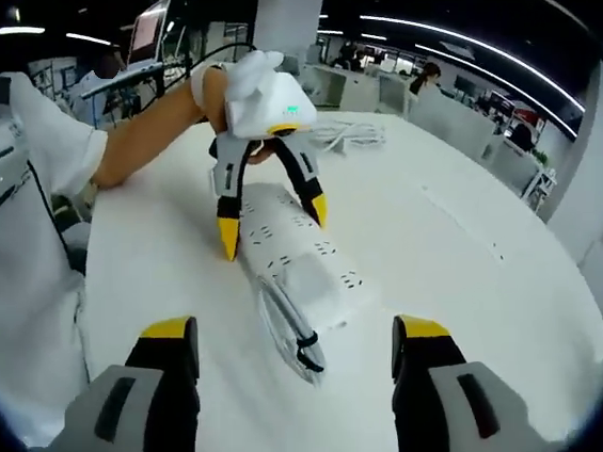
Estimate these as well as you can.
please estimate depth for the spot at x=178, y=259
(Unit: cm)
About 23.2 centimeters

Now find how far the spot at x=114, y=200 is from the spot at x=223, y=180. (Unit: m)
About 0.244 meters

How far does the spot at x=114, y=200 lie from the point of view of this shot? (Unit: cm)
About 28.3 centimeters

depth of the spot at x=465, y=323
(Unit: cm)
About 21.3 centimeters

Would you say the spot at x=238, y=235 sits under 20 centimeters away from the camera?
No

